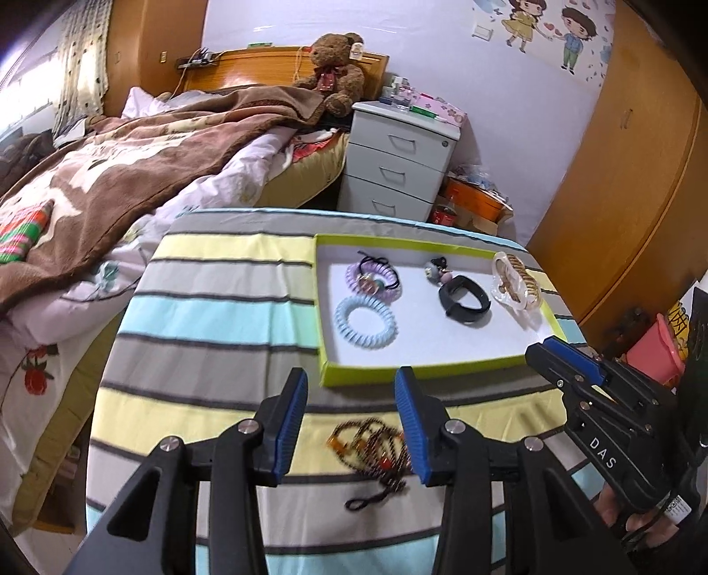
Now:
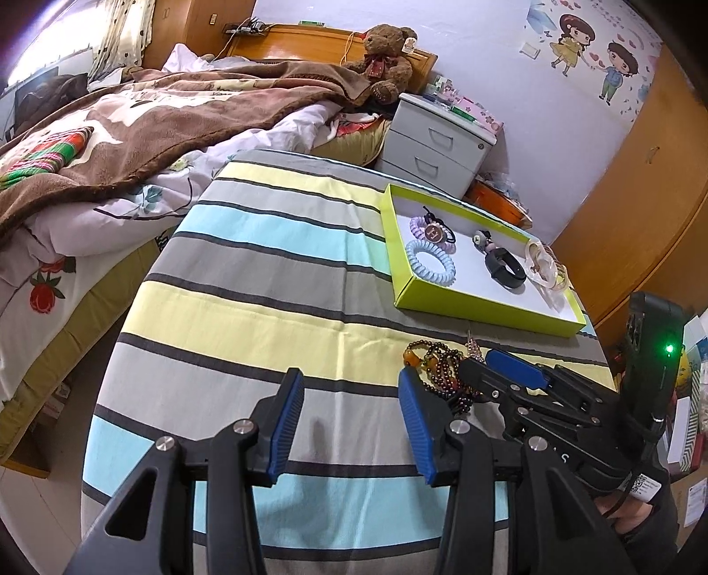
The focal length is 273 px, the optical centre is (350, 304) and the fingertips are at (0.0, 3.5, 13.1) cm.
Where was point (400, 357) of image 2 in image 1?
[325, 444]
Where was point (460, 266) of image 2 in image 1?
[405, 315]
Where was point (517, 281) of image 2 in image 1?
[476, 314]
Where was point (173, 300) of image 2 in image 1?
[122, 406]
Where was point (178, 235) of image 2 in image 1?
[119, 336]
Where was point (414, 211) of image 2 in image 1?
[351, 256]
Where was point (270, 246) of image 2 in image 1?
[196, 337]
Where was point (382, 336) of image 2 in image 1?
[306, 423]
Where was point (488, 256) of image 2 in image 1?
[442, 291]
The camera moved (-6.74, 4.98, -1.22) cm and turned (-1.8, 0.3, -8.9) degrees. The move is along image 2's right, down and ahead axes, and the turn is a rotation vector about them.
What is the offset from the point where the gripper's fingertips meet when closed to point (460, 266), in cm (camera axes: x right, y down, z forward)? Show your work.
In image 1: (405, 315)
Lens distortion: too large to triangulate
Depth by eye ≈ 27.4 cm
Right of the camera ≈ 11.9 cm
Down from the camera ≈ -4.1 cm
From the fingertips = (right, down, depth) − fingertips = (11.9, -4.1, 27.4) − (0.0, 3.5, 13.1) = (11.9, -7.6, 14.3) cm
Between the fingers? no
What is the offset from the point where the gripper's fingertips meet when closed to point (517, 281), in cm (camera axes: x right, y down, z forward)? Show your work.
In image 1: (476, 314)
Lens distortion: too large to triangulate
Depth by eye ≈ 27.5 cm
Right of the camera ≈ 19.5 cm
Down from the camera ≈ -2.7 cm
From the fingertips = (right, down, depth) − fingertips = (19.5, -2.7, 27.5) − (0.0, 3.5, 13.1) = (19.5, -6.2, 14.4) cm
Between the fingers? no
